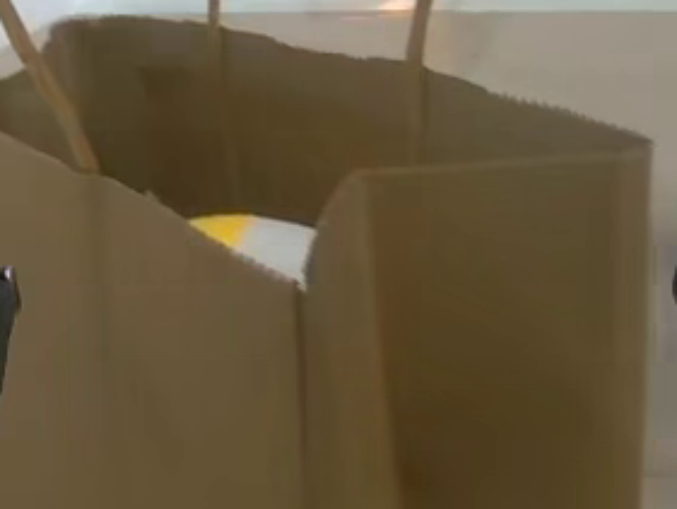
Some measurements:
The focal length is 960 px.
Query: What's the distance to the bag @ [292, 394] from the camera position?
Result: about 14.6 centimeters
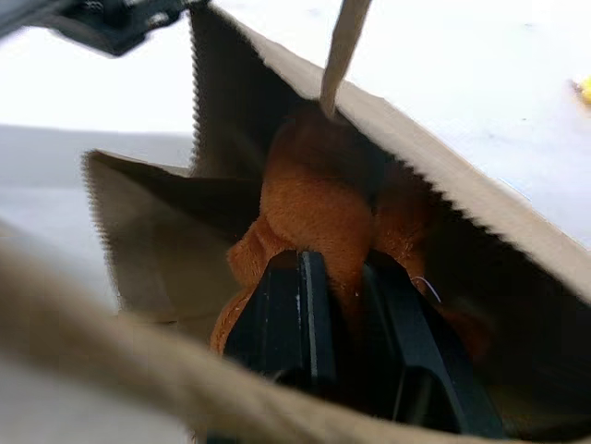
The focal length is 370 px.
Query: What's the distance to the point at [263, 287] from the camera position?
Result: about 7.1 centimeters
